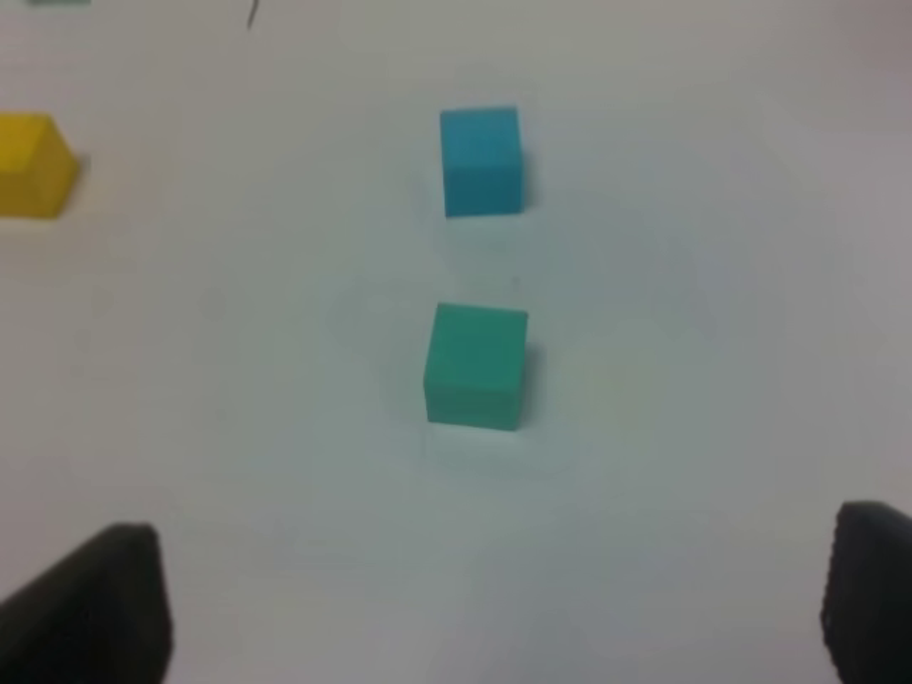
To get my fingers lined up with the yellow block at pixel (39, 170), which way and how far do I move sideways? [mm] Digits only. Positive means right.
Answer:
-212
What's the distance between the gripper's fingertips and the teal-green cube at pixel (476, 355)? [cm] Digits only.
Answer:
23.6
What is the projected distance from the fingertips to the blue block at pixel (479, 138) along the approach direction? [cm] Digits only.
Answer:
33.2
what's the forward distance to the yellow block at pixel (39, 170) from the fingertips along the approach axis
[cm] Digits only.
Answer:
34.0
